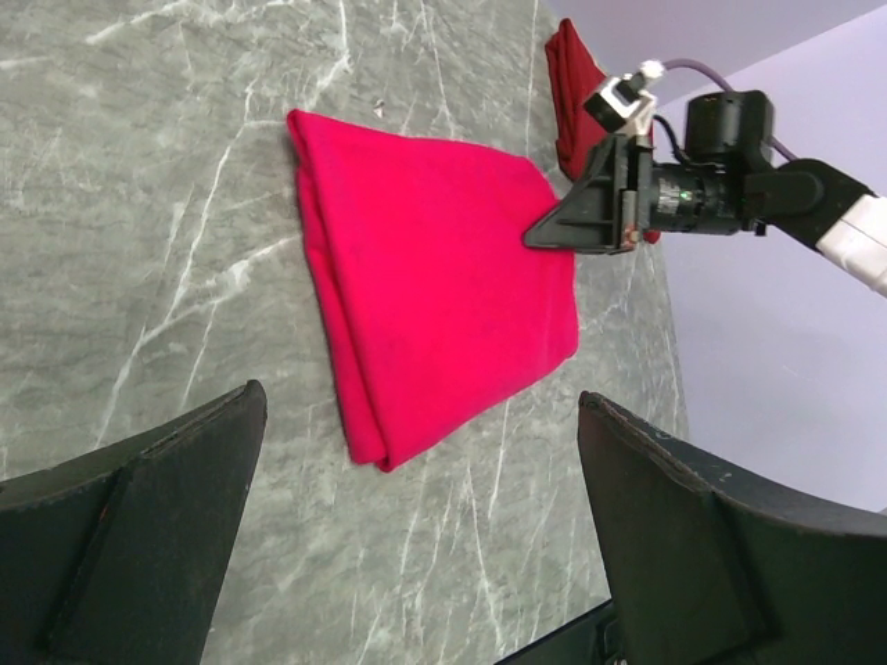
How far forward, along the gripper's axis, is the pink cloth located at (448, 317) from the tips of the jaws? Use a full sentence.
In the gripper's forward direction, the gap from the tips to the pink cloth located at (448, 317) measures 17.5 centimeters.
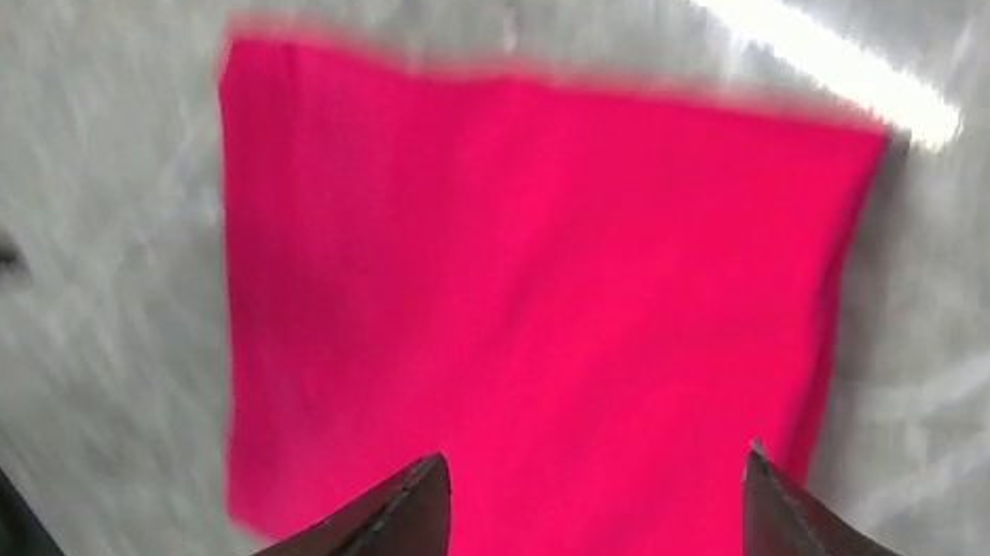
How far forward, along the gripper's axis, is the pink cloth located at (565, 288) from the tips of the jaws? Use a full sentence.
In the gripper's forward direction, the gap from the tips to the pink cloth located at (565, 288) measures 11.6 centimeters.
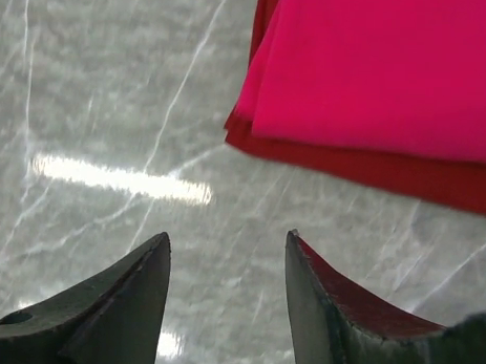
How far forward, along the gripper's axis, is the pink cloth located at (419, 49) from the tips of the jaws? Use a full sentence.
In the gripper's forward direction, the gap from the tips to the pink cloth located at (419, 49) measures 18.2 centimeters.
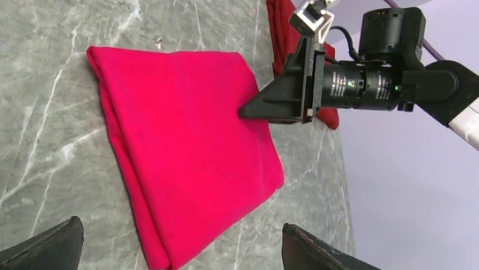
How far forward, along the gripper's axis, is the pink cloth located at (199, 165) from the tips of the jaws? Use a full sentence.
In the gripper's forward direction, the gap from the tips to the pink cloth located at (199, 165) measures 18.0 centimeters.
